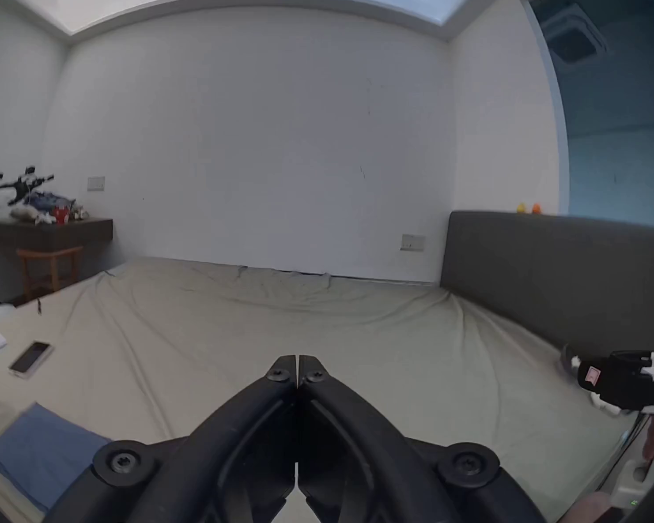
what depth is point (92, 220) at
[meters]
1.044 meters.
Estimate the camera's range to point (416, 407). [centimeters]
46.8 centimeters.
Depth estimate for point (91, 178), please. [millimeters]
1137 millimeters.
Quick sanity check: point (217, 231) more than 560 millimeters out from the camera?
Yep.
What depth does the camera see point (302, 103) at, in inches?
51.0 inches.
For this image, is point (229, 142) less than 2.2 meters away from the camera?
Yep.
